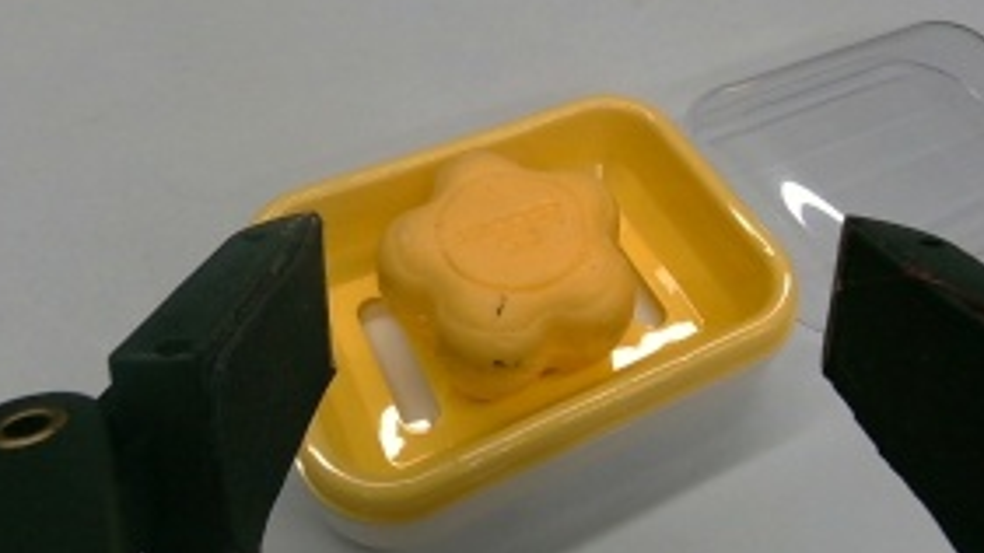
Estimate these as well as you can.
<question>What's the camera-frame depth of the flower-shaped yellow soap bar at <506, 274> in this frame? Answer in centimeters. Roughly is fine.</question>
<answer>Around 18 centimeters.</answer>
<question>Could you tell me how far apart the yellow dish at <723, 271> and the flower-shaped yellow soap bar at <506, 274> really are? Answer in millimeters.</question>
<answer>Around 68 millimeters.</answer>
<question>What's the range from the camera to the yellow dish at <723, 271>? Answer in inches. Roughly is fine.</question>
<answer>Around 8 inches.</answer>
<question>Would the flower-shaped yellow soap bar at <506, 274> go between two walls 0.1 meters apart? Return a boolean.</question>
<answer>True</answer>
